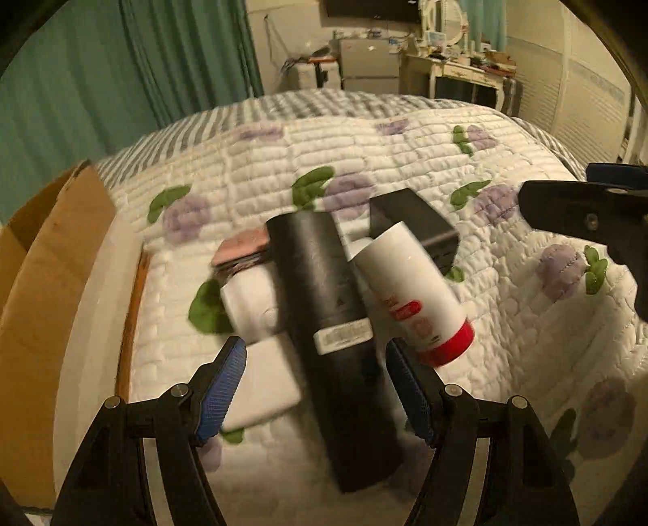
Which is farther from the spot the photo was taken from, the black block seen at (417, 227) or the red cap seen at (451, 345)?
The black block
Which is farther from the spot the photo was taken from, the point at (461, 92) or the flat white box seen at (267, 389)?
The point at (461, 92)
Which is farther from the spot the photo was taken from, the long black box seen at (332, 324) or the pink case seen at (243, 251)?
The pink case
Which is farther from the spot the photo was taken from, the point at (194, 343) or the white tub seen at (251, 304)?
The point at (194, 343)
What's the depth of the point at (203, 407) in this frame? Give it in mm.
68 millimetres
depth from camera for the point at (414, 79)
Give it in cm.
134.6 centimetres
